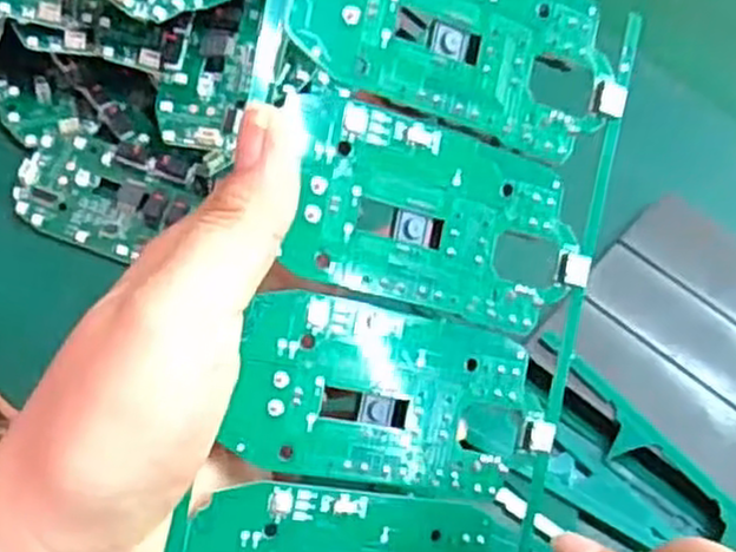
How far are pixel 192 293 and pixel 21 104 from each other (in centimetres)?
22.5

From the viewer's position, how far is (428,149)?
0.234 m

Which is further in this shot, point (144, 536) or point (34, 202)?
point (34, 202)

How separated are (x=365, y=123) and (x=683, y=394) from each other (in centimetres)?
17.1

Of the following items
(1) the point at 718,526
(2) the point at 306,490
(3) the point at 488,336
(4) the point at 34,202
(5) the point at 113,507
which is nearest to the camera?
(5) the point at 113,507

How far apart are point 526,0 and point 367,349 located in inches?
3.99

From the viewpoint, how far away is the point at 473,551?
0.243 meters

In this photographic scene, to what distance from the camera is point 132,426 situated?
0.176 meters

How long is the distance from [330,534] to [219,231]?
0.087 meters

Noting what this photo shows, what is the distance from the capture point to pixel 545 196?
0.251 meters

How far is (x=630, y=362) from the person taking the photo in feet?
1.075

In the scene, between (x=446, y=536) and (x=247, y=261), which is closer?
(x=247, y=261)

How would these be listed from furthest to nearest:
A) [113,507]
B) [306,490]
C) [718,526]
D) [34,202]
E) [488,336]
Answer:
[34,202], [718,526], [488,336], [306,490], [113,507]

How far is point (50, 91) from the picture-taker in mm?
374

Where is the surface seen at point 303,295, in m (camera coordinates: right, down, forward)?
(-0.016, 0.005, 0.218)

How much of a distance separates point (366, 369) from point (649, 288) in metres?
0.161

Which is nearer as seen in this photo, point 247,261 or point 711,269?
point 247,261

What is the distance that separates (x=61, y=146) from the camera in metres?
0.360

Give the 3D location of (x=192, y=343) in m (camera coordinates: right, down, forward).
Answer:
(-0.037, 0.015, 0.183)

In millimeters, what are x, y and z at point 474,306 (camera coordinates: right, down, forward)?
(29, 9, 241)

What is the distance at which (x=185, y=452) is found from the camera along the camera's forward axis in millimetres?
186

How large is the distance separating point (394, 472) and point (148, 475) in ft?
0.243

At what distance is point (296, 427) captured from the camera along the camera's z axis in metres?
0.217
